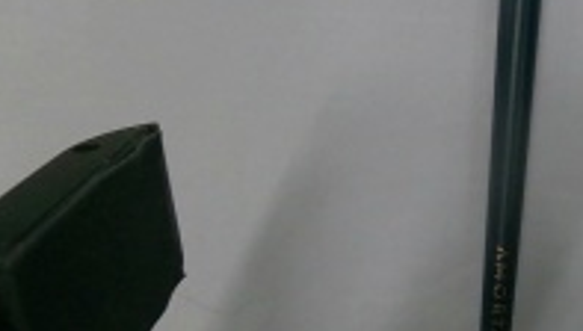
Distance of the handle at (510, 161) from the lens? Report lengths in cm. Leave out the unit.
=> 12
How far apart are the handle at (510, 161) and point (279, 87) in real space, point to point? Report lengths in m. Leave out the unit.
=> 0.05
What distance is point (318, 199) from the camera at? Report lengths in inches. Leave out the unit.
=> 5
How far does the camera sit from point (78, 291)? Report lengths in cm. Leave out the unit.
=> 8
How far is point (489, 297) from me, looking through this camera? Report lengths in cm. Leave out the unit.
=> 12
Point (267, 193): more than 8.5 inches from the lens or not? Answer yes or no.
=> no
